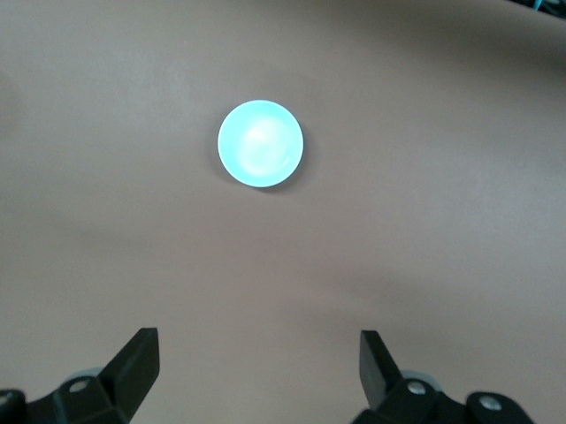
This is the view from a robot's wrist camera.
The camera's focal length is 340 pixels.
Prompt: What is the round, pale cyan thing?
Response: Possibly a ball or small bowl

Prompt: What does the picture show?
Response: A round, pale cyan object sits on a plain greyish-beige surface, with two black gripper fingers at the bottom of the view.

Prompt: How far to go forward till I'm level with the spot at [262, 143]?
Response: Roughly 37.2 centimeters

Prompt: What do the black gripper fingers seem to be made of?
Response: Black plastic or coated metal

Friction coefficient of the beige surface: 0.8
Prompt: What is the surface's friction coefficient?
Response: The surface's friction coefficient is 0.8.

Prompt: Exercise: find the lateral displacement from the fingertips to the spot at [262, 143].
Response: Left 2.1 centimeters

